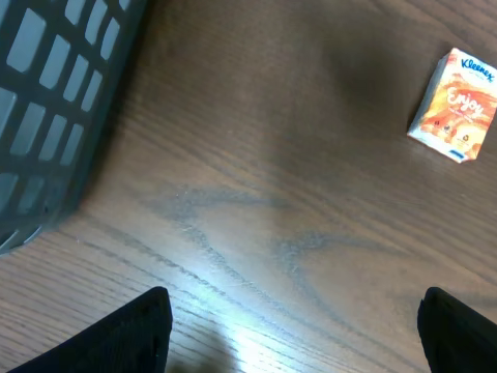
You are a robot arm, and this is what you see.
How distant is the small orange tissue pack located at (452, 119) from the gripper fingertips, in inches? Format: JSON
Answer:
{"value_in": 8.3}
